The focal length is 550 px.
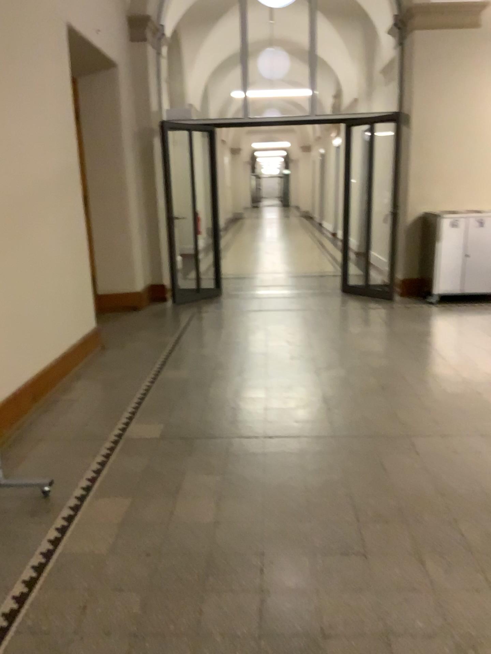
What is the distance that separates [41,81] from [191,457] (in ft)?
8.62

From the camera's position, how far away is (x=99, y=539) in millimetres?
2242

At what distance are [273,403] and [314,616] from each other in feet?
6.02

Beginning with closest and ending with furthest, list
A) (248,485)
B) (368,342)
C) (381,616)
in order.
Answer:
1. (381,616)
2. (248,485)
3. (368,342)

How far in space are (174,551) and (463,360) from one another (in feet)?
10.0

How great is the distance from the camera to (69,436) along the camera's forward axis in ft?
10.4

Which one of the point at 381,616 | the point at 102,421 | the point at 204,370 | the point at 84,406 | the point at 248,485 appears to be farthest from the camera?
the point at 204,370

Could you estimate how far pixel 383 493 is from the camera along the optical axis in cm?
251

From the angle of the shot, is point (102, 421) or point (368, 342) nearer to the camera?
point (102, 421)

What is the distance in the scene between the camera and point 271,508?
2420mm

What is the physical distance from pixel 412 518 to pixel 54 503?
1.59 meters

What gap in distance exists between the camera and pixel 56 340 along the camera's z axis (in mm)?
3834

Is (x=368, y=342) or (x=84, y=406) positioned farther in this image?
(x=368, y=342)

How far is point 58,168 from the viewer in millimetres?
3885

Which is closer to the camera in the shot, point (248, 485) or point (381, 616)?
point (381, 616)

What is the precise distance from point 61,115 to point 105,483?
2708mm

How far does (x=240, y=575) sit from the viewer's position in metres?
2.01

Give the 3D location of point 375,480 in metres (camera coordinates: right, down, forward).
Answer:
(0.63, 0.77, 2.62)

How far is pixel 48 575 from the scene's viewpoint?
204 centimetres

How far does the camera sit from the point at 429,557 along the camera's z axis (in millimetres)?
2072

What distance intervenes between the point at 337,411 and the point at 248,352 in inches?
54.2

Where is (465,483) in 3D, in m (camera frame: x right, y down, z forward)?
(1.04, 0.77, 2.57)

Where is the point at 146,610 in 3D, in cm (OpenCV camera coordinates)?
(-33, 98, 185)
